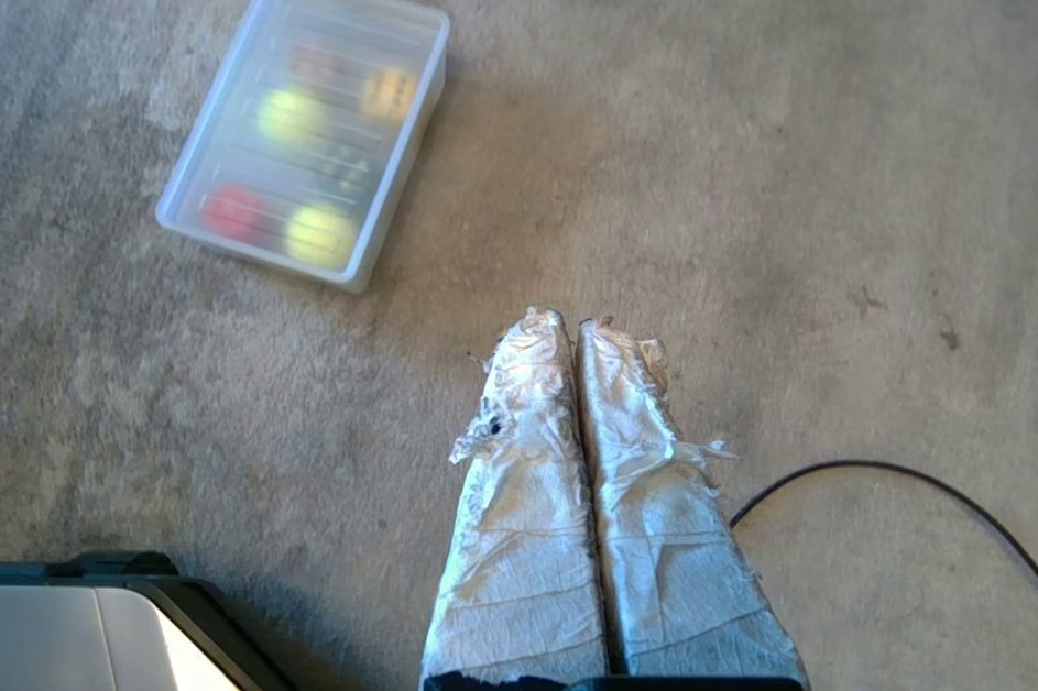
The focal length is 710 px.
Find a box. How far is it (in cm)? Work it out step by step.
Position in the image: (183, 197)
Edges: (213, 85), (412, 161)
Apparent size = sqrt((412 - 213)**2 + (161 - 85)**2) = 213 px
True size ~ 19.0 cm
Distance from the camera = focal length * true size / apparent size = 710 * 19.0 / 213 = 63.3 cm
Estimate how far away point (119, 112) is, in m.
0.703
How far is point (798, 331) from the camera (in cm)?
65.2
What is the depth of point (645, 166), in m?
0.686
